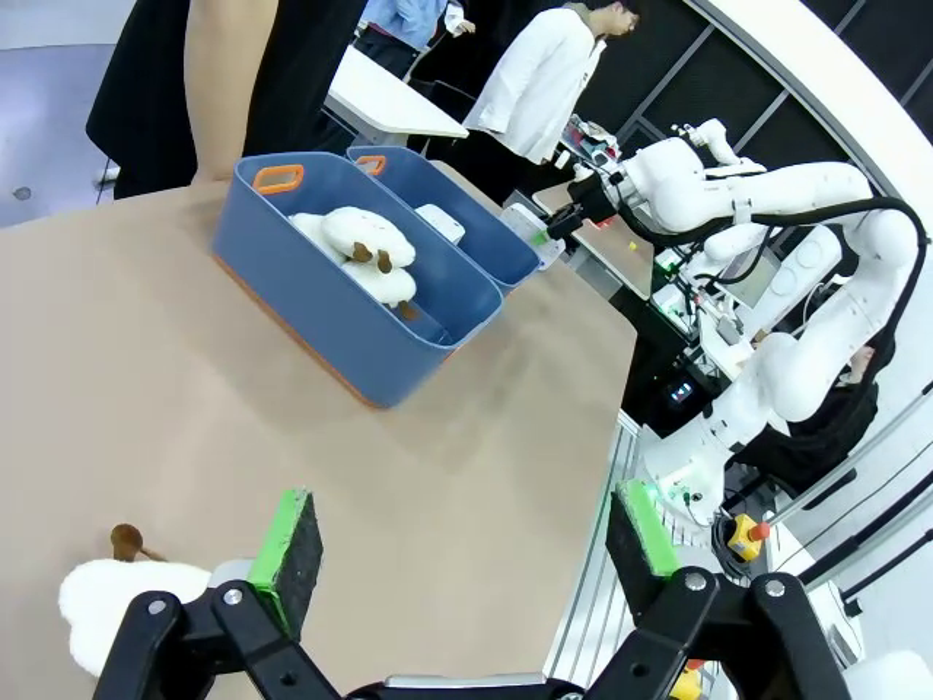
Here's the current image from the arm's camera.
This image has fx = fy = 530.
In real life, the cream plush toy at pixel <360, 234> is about 10.3 centimetres long.
